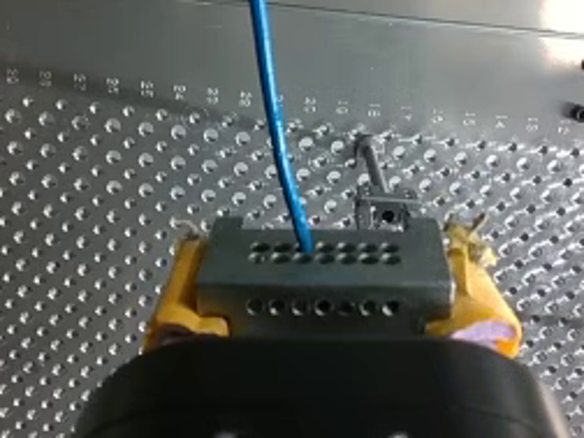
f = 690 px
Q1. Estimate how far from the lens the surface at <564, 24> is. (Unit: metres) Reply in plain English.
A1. The surface at <564, 24> sits 0.40 metres from the camera.

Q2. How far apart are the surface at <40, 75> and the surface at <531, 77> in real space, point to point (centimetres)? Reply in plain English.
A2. The estimated distance from the surface at <531, 77> to the surface at <40, 75> is 30 centimetres.

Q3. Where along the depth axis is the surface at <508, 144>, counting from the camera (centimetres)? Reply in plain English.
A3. In this image, the depth of the surface at <508, 144> is roughly 43 centimetres.

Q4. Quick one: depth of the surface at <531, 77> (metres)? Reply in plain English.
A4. Relative to the camera, the surface at <531, 77> sits at a depth of 0.42 metres.

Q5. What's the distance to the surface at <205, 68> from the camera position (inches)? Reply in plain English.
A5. The estimated depth of the surface at <205, 68> from the camera is 17 inches.

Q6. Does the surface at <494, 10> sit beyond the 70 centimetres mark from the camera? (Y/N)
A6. N

